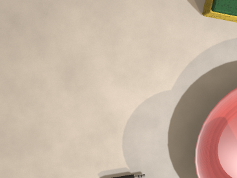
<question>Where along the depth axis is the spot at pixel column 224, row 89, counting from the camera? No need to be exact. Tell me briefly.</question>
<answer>Maybe 268 millimetres.</answer>
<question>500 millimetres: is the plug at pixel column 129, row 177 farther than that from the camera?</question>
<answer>nope</answer>
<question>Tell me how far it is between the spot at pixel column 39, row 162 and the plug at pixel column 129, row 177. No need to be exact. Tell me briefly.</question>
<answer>About 110 millimetres, straight-line.</answer>
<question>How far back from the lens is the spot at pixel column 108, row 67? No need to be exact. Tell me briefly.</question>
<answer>It's roughly 247 millimetres from the lens.</answer>
